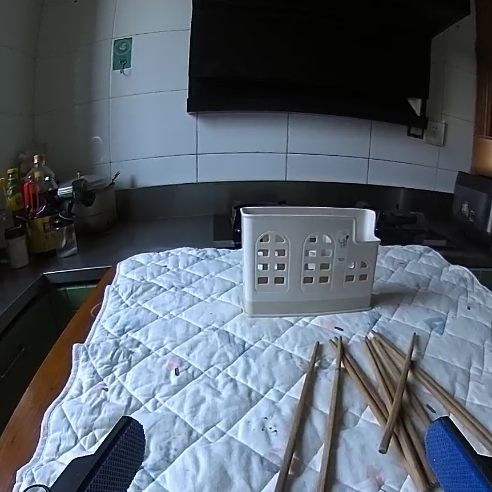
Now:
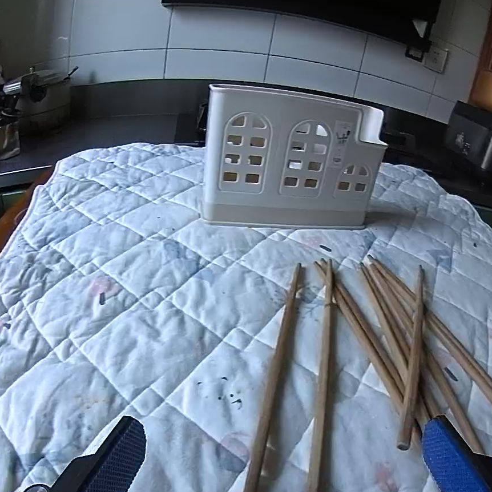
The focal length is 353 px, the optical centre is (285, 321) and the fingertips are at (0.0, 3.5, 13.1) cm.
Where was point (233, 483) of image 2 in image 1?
[271, 478]
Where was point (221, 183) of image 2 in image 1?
[257, 285]
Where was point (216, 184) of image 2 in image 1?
[252, 287]
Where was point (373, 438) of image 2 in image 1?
[366, 451]
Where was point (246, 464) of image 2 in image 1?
[280, 467]
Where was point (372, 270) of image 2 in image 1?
[374, 341]
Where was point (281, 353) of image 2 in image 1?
[303, 401]
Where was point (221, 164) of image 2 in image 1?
[255, 271]
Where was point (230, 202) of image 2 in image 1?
[265, 299]
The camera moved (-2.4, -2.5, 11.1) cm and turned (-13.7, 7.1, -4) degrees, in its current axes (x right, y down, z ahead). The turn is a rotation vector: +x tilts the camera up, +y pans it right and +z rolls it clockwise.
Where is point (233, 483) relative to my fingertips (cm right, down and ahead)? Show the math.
In image 1: (271, 478)
Lens distortion: significant, but it mostly cancels in the depth
Corrected for the turn = (271, 478) rotated by (13.7, -7.1, 4) degrees = (222, 384)
Disparity in y = 384 - 483 = -99 px
Pixels from centre = 384 - 321 = 63 px
Depth = (focal length × move down - pixels from centre × move ahead) / disparity = (353 × (-2.5) - 63 × 11.1) / (-99) = (-882.5 - 699.3) / (-99) = -1581.8 / (-99) = 16.0 cm
Right of the camera ≈ -2.6 cm
Down from the camera ≈ 8.0 cm
From the fingertips = (right, down, depth) - fingertips = (-2.6, 8.0, 16.0) - (0.0, 3.5, 13.1) = (-2.6, 4.5, 2.9) cm
Between the fingers? no
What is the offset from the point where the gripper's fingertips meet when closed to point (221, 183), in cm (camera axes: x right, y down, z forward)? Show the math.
In image 1: (257, 285)
Lens distortion: too large to triangulate
Depth by eye ≈ 32.6 cm
Right of the camera ≈ -6.3 cm
Down from the camera ≈ -13.6 cm
From the fingertips = (right, down, depth) - fingertips = (-6.3, -13.6, 32.6) - (0.0, 3.5, 13.1) = (-6.3, -17.1, 19.5) cm
Between the fingers? no
